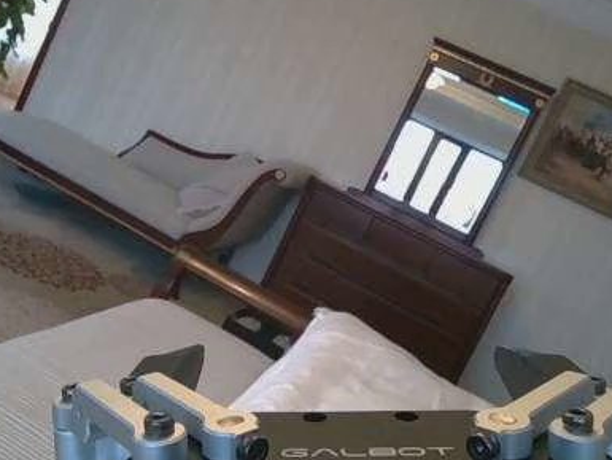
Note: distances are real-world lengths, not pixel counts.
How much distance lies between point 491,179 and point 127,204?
2.019 m

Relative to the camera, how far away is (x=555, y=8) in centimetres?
348.0

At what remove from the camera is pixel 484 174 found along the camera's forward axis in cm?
358.3

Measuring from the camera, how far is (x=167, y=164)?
3868mm

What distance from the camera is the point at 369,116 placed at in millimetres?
3729

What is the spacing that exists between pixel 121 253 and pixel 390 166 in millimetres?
1609

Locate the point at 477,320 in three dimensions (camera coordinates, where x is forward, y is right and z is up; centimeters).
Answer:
(318.0, 87.0, -45.9)

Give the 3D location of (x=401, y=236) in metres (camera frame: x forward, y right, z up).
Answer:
(3.250, 0.494, -0.032)

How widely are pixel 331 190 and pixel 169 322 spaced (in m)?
1.755

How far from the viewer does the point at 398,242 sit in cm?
325.4

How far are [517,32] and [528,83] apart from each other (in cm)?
31.5

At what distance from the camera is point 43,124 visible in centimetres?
387.2

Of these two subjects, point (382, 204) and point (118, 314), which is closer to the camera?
point (118, 314)

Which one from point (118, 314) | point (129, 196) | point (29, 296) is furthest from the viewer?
point (129, 196)

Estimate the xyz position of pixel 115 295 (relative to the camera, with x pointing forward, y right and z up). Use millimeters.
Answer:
(2905, -876, -299)

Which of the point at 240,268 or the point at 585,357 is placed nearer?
the point at 585,357

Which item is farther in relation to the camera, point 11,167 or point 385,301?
point 11,167

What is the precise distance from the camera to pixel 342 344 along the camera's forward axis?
1560 millimetres

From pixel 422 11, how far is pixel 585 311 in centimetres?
195.4

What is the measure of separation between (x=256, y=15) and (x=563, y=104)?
190.0 cm

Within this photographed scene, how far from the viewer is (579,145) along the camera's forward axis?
11.404 ft

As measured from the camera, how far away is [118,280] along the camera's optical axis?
3.077 m

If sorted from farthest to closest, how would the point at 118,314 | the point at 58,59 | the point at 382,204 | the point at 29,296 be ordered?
the point at 58,59 > the point at 382,204 > the point at 29,296 > the point at 118,314
